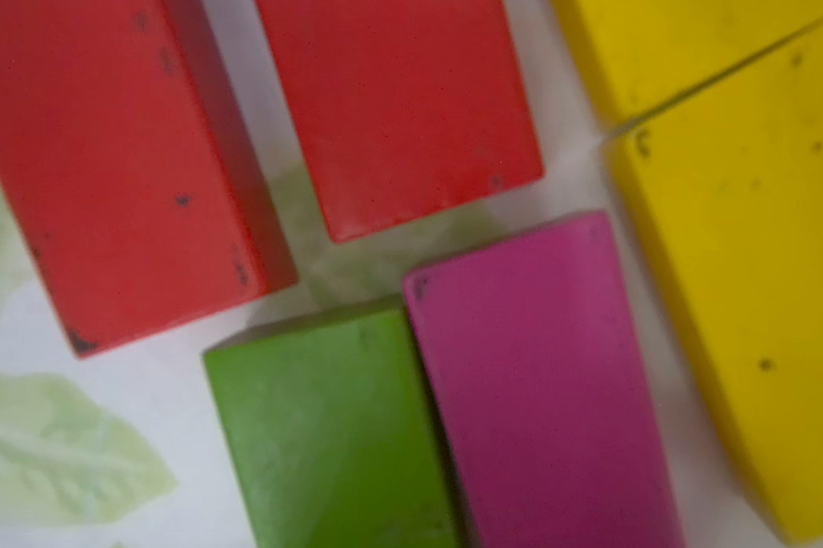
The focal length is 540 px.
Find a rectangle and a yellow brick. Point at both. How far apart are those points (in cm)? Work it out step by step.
Rectangle: at (524, 326), depth ≈ 7.2 cm
Yellow brick: at (760, 182), depth ≈ 6.9 cm
Offset in the image plane ≈ 3.5 cm
Depth offset = 7.2 - 6.9 = 0.3 cm
Straight-line distance = √(offset in the image plane² + depth offset²) = √(3.5² + 0.3²) = 3.5 cm
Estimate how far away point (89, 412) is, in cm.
9.5
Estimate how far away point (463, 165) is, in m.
0.070
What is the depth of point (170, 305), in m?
0.076
